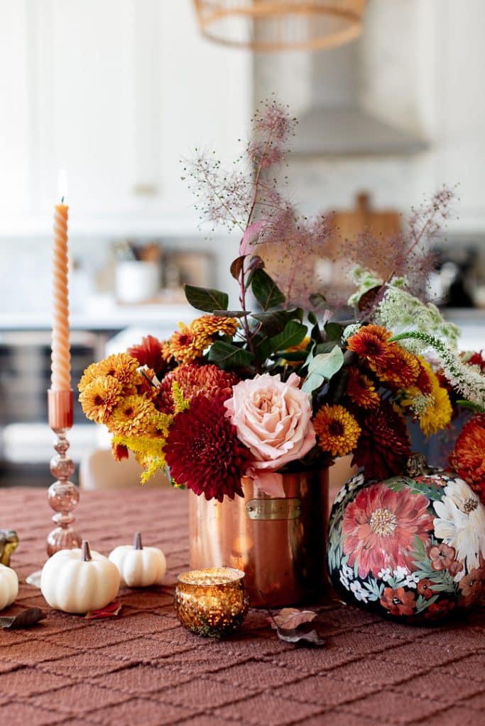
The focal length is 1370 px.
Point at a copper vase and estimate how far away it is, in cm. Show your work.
Location: (266, 537)
Opposite edges: (190, 536), (324, 539)
Size in pixels = sqrt((324 - 190)^2 + (539 - 536)^2) = 134 px
Actual size: about 14.4 cm
Depth = focal length * actual size / size in pixels = 1370 * 14.4 / 134 = 147.2 cm
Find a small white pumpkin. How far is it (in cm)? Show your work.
Location: (79, 580)
Opposite edges: (40, 581), (118, 579)
Size in pixels = sqrt((118 - 40)^2 + (581 - 579)^2) = 78 px
Actual size: about 8.3 cm
Depth = focal length * actual size / size in pixels = 1370 * 8.3 / 78 = 145.8 cm
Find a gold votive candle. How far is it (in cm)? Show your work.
Location: (211, 600)
Opposite edges: (175, 602), (248, 600)
Size in pixels = sqrt((248 - 175)^2 + (602 - 600)^2) = 73 px
Actual size: about 7.4 cm
Depth = focal length * actual size / size in pixels = 1370 * 7.4 / 73 = 138.9 cm
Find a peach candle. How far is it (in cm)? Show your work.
Location: (60, 298)
Opposite edges: (60, 389), (62, 171)
Size in pixels = sqrt((62 - 60)^2 + (389 - 171)^2) = 218 px
Actual size: about 25.1 cm
Depth = focal length * actual size / size in pixels = 1370 * 25.1 / 218 = 157.7 cm
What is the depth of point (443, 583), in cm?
139.4
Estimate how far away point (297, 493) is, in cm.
147.2
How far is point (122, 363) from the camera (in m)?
1.45
